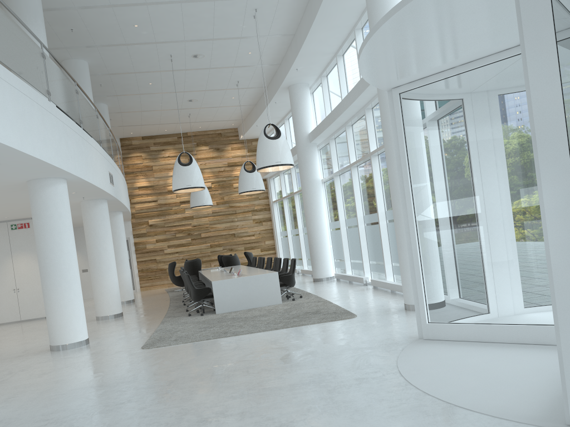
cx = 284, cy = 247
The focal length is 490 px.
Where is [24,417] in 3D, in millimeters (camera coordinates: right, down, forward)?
(-2670, 1742, 5064)

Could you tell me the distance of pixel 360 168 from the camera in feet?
42.0

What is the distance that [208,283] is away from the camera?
1726cm

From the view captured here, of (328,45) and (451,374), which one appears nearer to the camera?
(451,374)

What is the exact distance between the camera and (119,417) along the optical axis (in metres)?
4.66

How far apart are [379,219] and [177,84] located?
819cm

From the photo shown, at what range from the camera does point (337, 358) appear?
5.78 m

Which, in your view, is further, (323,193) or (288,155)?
(323,193)

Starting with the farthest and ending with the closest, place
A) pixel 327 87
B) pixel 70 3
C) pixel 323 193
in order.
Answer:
pixel 323 193
pixel 327 87
pixel 70 3

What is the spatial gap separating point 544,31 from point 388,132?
517 cm

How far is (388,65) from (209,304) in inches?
319

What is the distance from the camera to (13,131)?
21.3 feet

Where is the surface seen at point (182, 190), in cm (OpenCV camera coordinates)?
(-271, -152, 1308)

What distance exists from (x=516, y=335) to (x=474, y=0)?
342 centimetres

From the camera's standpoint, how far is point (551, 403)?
3.64 metres

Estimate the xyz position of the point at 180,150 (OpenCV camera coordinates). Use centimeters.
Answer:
(-461, -428, 2181)

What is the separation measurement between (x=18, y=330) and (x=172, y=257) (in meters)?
9.24

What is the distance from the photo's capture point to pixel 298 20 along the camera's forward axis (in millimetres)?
12041

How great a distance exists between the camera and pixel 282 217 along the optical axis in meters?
21.7

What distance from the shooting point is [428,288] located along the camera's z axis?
6.05 m

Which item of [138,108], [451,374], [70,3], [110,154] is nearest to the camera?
[451,374]

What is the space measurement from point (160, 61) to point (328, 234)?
697 centimetres

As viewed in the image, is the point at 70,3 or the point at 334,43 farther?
the point at 334,43
